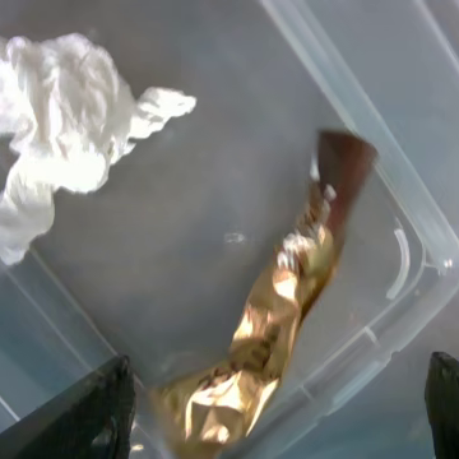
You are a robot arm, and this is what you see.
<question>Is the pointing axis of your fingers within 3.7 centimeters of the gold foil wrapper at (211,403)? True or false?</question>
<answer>False.</answer>
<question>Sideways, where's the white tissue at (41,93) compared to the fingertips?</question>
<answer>Left: 9.0 centimeters.</answer>
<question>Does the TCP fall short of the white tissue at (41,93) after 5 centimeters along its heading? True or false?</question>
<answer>True.</answer>
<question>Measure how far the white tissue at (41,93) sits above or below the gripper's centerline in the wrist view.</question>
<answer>Up: 5.1 centimeters.</answer>
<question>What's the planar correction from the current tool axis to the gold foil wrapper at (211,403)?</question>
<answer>Left: 3.0 centimeters and down: 6.9 centimeters.</answer>
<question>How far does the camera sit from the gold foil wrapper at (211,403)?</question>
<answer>Approx. 17.2 centimeters.</answer>
